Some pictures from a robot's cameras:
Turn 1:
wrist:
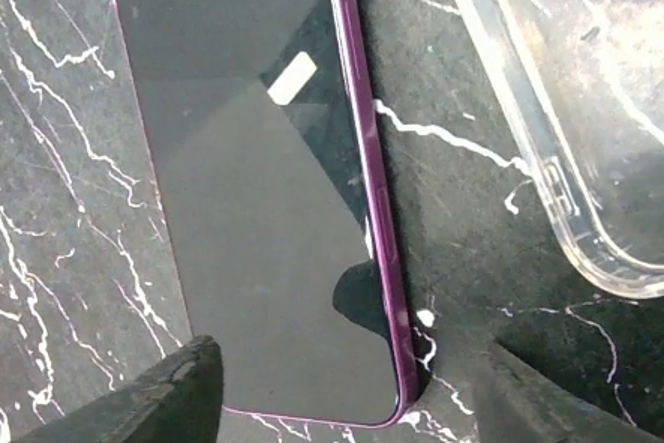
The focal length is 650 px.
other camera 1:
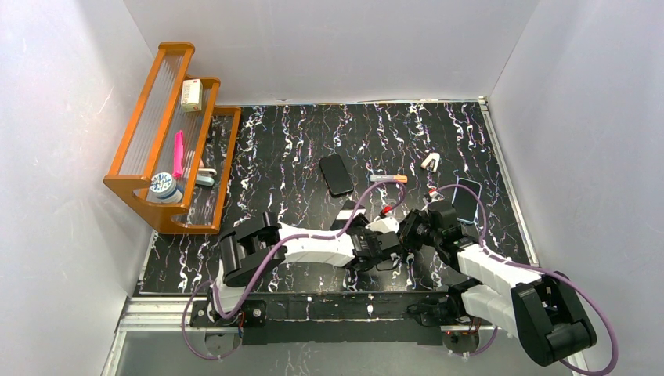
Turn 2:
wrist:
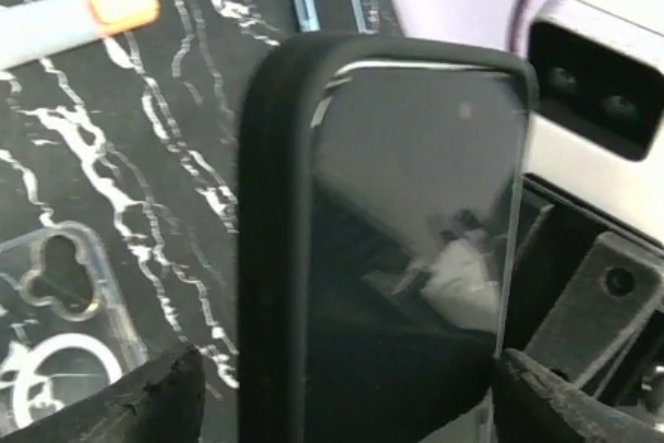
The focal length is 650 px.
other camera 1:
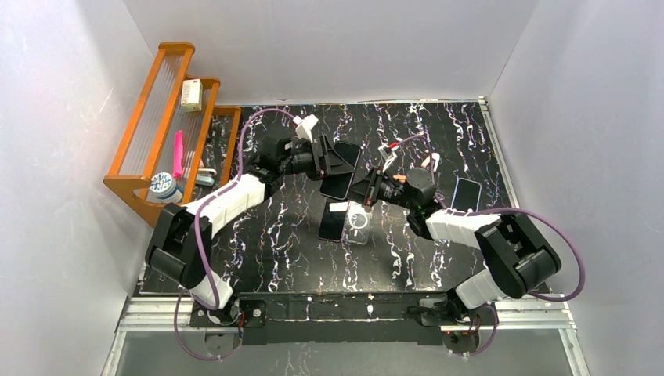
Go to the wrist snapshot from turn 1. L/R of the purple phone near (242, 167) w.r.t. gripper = left
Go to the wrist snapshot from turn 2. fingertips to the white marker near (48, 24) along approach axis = 0.199 meters
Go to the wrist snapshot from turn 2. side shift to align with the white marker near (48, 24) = left by 0.140 meters
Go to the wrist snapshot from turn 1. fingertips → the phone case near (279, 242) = 0.042 meters
